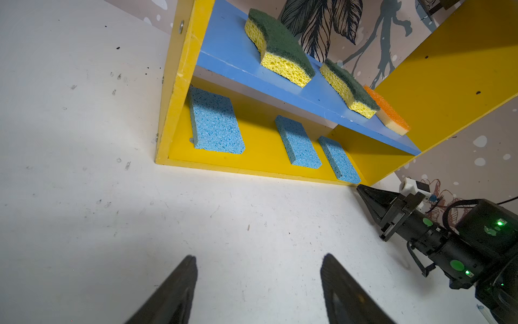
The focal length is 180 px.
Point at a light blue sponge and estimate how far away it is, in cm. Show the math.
Location: (301, 151)
Edges: (283, 117), (308, 167)
Size in pixels = √((308 − 283)² + (167 − 117)²) = 56 px
Physical size ≈ 12.3 cm
Distance from the camera = focal length × physical size ÷ size in pixels = 180 × 12.3 ÷ 56 = 39.5 cm
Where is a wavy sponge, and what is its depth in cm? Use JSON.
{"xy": [283, 56], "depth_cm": 19.0}
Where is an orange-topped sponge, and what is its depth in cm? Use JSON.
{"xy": [387, 115], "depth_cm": 35.6}
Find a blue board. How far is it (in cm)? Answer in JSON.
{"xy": [229, 53], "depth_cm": 16.7}
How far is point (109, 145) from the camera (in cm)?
20.9
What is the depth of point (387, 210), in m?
0.352
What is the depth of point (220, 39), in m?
0.175
